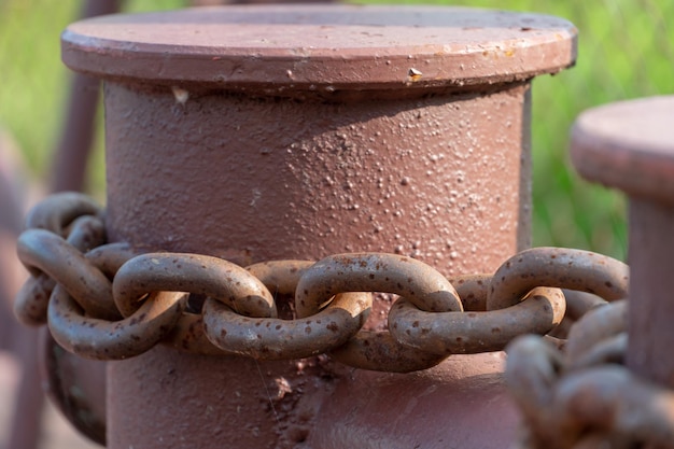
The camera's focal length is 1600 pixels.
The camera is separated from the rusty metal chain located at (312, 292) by 94.8 centimeters.
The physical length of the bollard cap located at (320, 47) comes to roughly 32.1 centimeters.
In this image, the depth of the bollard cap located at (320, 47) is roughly 97.1 centimeters.
